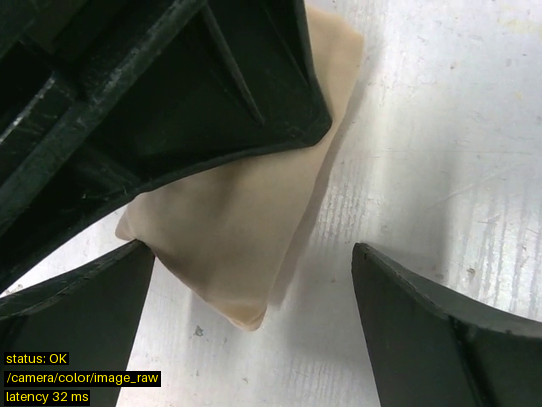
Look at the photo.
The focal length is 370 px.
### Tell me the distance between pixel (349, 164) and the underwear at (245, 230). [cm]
5.6

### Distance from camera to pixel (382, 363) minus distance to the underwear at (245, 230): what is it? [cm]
-2.1

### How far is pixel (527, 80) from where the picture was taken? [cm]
13.6

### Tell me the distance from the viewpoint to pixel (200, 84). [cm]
9.1

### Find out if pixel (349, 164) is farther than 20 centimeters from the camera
No

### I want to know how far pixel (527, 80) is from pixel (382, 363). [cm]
11.4

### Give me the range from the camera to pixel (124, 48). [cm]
6.6

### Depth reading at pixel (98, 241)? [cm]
19.6

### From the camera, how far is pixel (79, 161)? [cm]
7.3

